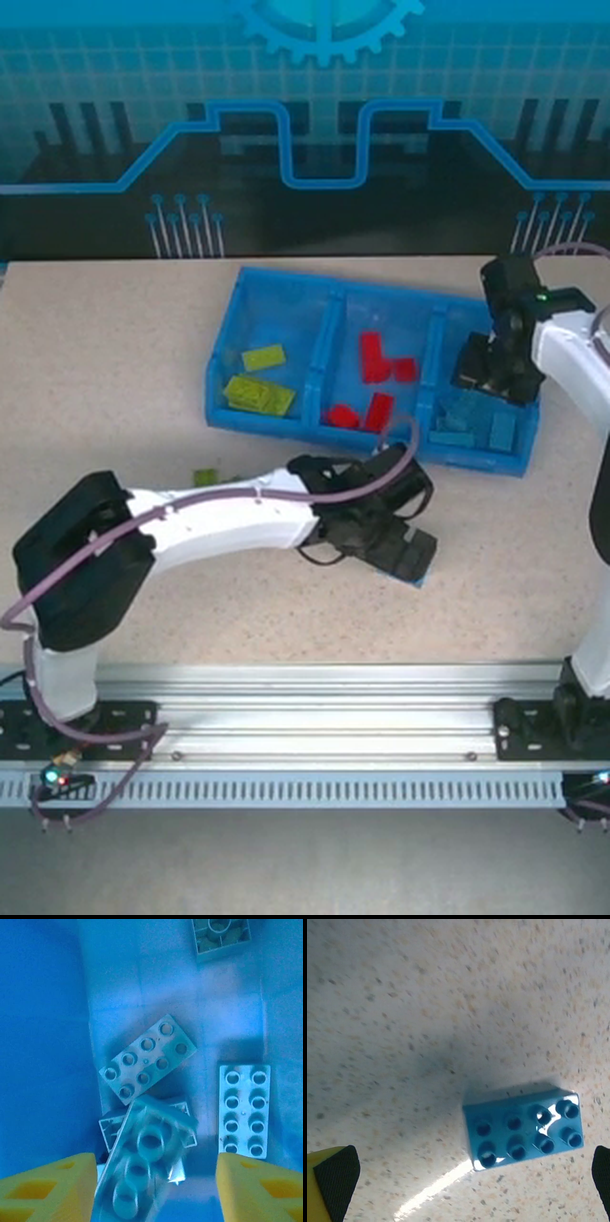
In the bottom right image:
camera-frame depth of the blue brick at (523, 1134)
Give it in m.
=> Approximately 0.130 m.
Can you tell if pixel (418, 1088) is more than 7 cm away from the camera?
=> Yes.
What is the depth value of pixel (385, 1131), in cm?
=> Approximately 14.2 cm.
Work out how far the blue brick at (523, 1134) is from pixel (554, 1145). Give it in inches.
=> Approximately 0.7 in.
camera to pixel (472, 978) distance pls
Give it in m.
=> Approximately 0.141 m.
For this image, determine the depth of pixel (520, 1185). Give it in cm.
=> Approximately 15.1 cm.
